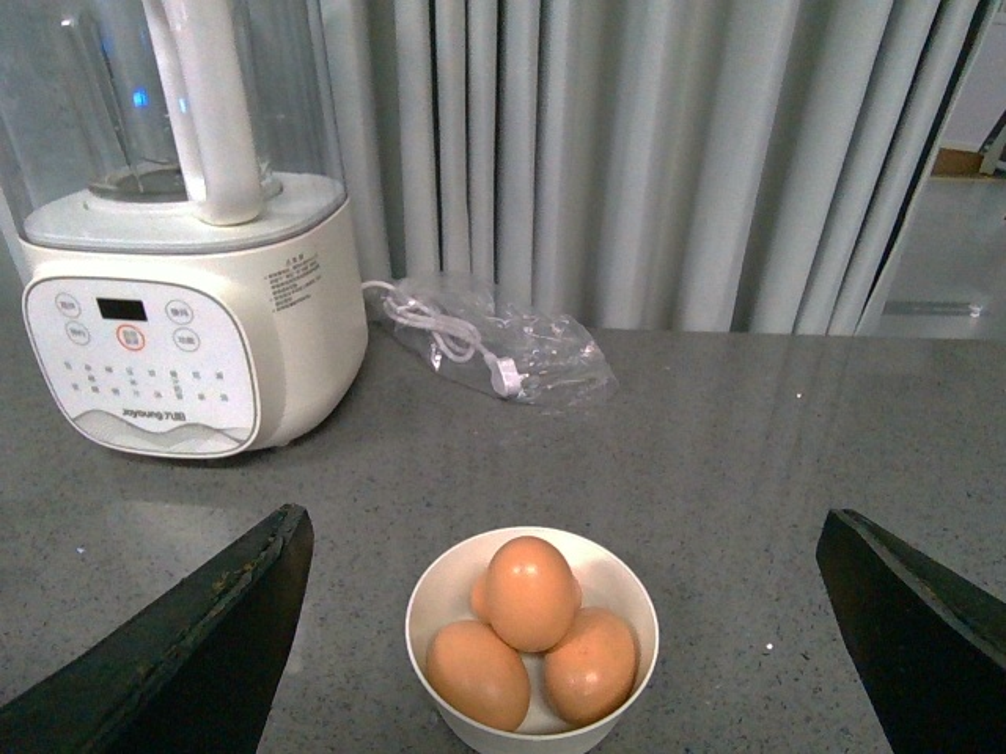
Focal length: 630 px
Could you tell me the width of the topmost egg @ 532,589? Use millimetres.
approx. 43 millimetres
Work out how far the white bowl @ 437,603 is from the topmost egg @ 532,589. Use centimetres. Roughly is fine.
approx. 6 centimetres
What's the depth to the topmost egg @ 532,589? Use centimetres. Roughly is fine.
approx. 27 centimetres
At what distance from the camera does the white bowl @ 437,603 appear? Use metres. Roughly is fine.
approx. 0.31 metres
